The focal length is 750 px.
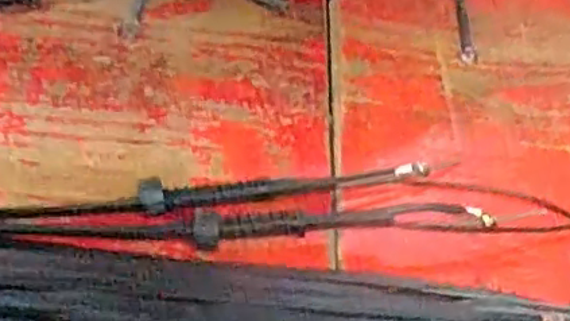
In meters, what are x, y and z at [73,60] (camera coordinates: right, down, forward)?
(-0.222, -0.105, 0.780)

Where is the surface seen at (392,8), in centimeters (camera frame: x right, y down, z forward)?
(12.8, -18.1, 92.0)

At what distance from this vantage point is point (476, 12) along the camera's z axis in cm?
92.6

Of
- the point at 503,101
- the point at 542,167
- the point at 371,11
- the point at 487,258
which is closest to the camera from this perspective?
the point at 487,258

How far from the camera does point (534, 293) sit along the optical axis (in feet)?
1.966

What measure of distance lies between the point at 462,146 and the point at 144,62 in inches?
13.13

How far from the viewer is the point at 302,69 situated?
31.39 inches

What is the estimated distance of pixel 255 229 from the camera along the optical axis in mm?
606

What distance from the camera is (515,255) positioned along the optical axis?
627mm

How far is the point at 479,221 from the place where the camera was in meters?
0.620

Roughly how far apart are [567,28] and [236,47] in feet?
1.299

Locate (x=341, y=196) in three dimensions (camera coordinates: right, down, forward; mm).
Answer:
(49, 31, 659)

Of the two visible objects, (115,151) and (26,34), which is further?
(26,34)

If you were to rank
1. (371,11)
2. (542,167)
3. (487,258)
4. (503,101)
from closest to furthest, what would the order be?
(487,258), (542,167), (503,101), (371,11)

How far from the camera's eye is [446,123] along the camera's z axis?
75.7 centimetres

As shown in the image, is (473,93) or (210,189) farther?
(473,93)

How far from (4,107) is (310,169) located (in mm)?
303

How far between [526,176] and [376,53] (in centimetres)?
21.7

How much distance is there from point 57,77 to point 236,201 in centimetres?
26.2

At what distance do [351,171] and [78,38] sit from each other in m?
0.341

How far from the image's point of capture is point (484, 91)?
2.646 feet

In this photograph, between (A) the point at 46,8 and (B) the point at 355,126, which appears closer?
(B) the point at 355,126

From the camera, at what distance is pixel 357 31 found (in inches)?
34.06
